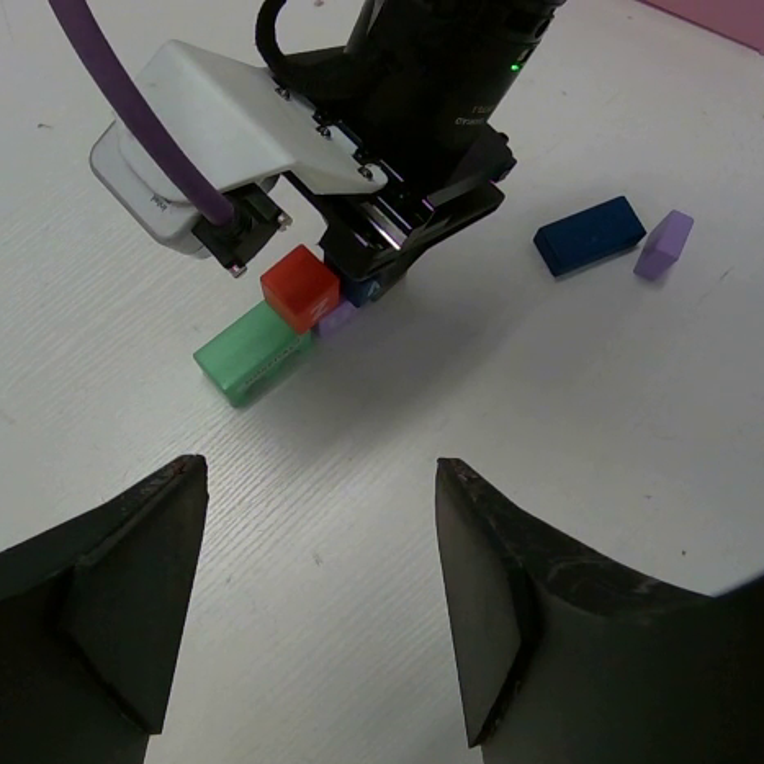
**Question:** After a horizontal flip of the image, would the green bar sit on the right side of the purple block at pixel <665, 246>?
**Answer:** Yes.

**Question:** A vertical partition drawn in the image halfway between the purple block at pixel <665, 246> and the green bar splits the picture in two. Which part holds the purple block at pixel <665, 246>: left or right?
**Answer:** Right.

